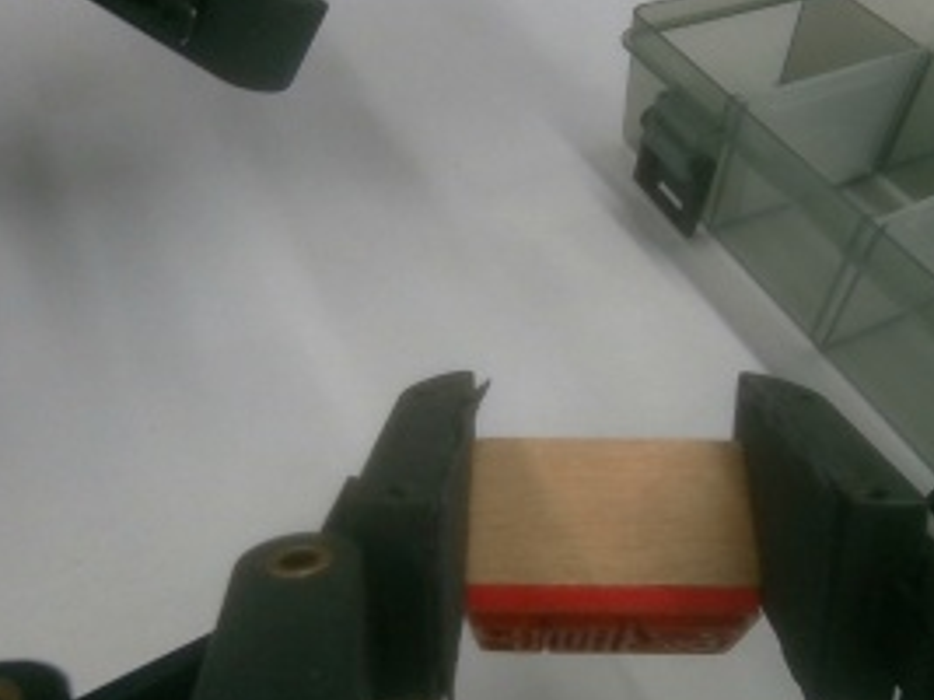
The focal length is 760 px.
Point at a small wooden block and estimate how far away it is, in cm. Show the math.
Position in the image: (610, 509)
Edges: (612, 439), (612, 652)
Apparent span = 652 - 439 = 213 px
Physical span ~ 2.4 cm
Distance = focal length * physical span / apparent span = 760 * 2.4 / 213 = 8.6 cm
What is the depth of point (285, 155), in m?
0.232
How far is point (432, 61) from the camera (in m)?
0.266
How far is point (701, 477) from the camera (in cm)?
8.6
